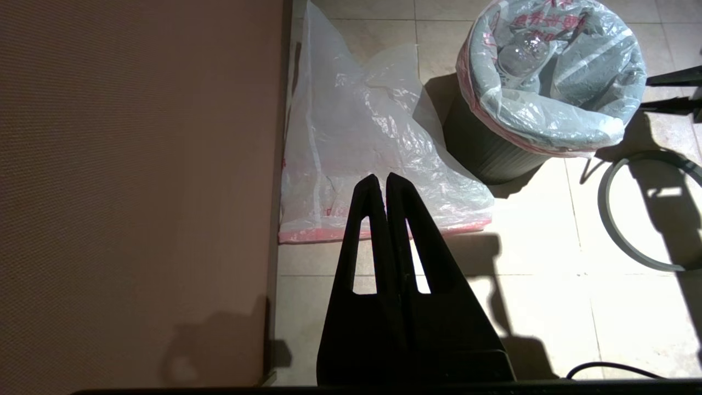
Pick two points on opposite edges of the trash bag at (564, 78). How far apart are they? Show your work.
Real size ≈ 26.0 cm
Endpoints: (458, 78), (645, 78)
Size in the image = 645 - 458 = 187 px
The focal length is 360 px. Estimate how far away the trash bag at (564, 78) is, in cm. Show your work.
Distance = focal length * real size / size in the image = 360 * 26.0 / 187 = 50.1 cm
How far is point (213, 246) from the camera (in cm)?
38.3
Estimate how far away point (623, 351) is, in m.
0.672
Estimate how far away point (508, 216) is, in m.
0.739
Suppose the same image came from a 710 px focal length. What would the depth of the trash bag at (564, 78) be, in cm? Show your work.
Distance = focal length * real size / size in the image = 710 * 26.0 / 187 = 98.7 cm
